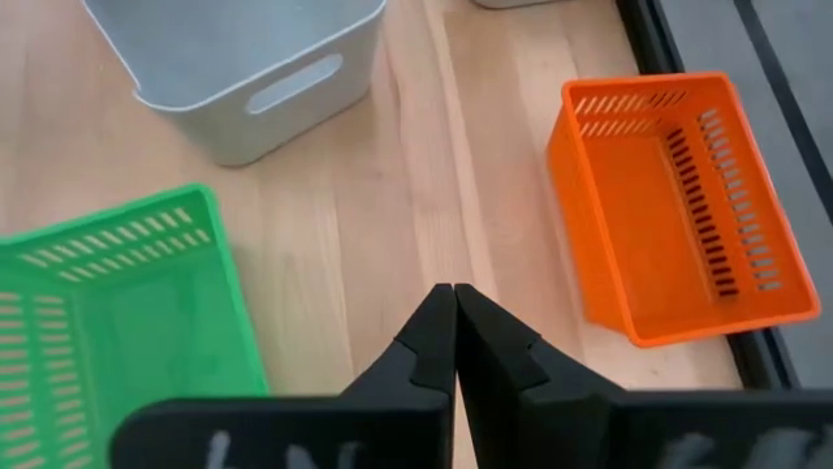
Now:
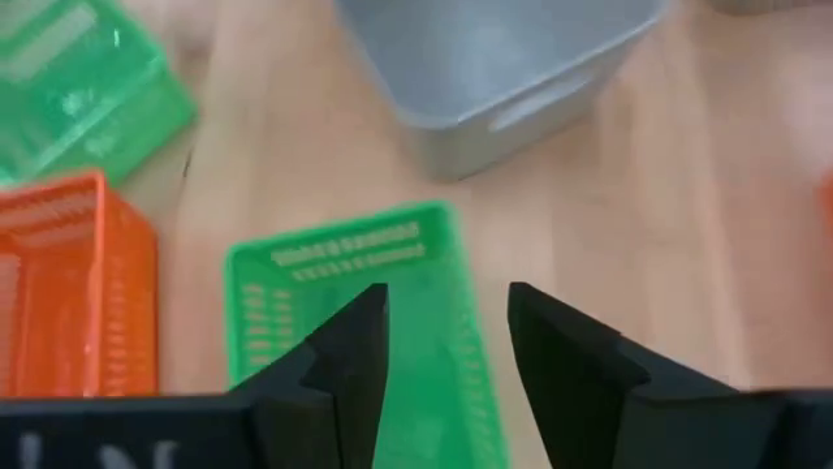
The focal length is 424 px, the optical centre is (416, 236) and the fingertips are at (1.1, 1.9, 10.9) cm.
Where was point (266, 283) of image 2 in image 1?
[19, 289]
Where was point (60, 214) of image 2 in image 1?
out of view
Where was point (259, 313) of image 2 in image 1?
[14, 321]
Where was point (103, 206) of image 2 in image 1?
out of view
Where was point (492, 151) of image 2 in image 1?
[269, 135]
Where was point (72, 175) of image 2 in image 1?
out of view
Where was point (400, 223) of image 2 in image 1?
[162, 210]
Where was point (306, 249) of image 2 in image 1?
[64, 246]
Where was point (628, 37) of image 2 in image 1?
[355, 26]
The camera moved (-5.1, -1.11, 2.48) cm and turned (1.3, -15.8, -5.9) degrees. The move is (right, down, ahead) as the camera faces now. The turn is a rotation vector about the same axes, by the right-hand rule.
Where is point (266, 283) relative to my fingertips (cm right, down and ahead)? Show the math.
Same point in image 1: (19, 289)
Lens distortion: small
Corrected for the turn = (19, 289) rotated by (-1.3, 15.8, 5.9) degrees = (193, 260)
Parallax in x = 193 - 266 = -73 px
Pixels from centre = 193 - 416 = -223 px
Depth = (focal length * move right - pixels from centre * move ahead) / parallax = (424 * (-5.1) - (-223) * 2.48) / (-73) = (-2162.4 - (-553.04)) / (-73) = -1609.36 / (-73) = 22.0 cm
Right of the camera = (x - centre x) * depth / focal length = (266 - 416) * 22.0 / 424 = -7.8 cm
Down from the camera = (y - centre y) * depth / focal length = (283 - 236) * 22.0 / 424 = 2.4 cm
From the fingertips = (right, down, depth) - fingertips = (-7.8, 2.4, 22.0) - (1.1, 1.9, 10.9) = (-8.9, 0.5, 11.1) cm
Between the fingers? no
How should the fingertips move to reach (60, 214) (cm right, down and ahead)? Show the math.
Same point in image 1: out of view, so can't triangulate
Depth by eye: about 23.5 cm
Right of the camera: about -20.0 cm
Down from the camera: about -1.2 cm
From the fingertips = (right, down, depth) - fingertips = (-20.0, -1.2, 23.5) - (1.1, 1.9, 10.9) = (-21.1, -3.1, 12.6) cm
Between the fingers? no
